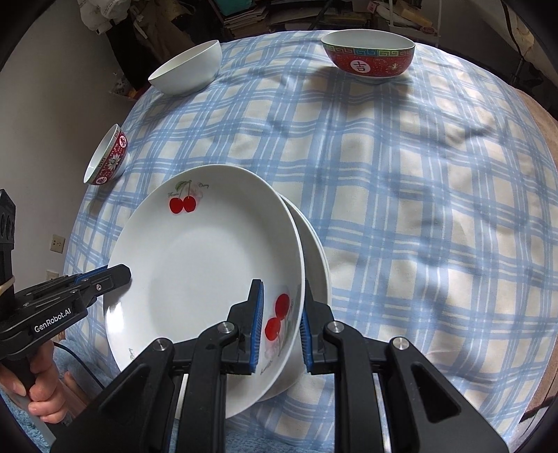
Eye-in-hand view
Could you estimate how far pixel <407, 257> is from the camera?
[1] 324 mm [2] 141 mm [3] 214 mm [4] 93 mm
2
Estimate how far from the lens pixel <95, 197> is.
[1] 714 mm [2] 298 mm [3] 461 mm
2
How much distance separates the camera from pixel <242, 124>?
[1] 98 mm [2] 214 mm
2
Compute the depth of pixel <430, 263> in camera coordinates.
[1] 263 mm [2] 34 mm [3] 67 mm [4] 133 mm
4
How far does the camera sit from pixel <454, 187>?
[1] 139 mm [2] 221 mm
1
